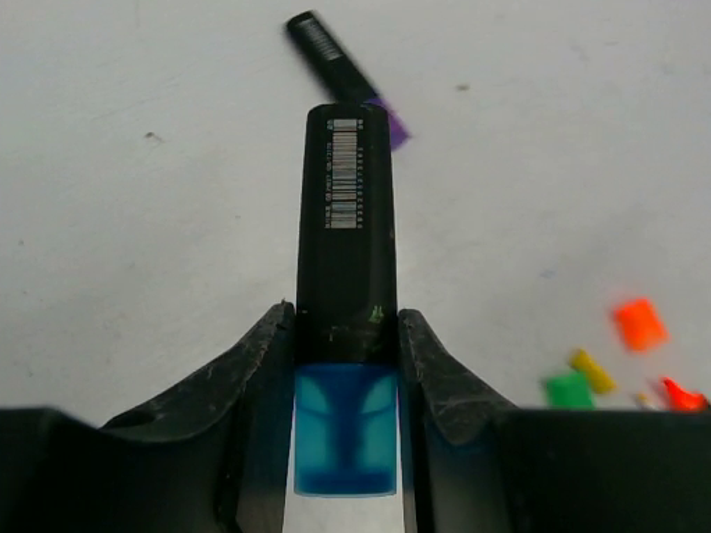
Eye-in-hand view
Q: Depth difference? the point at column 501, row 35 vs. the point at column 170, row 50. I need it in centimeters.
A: 6.7 centimetres
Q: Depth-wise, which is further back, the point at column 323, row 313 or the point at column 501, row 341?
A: The point at column 501, row 341
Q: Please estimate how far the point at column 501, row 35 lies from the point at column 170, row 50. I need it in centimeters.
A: 23.1 centimetres
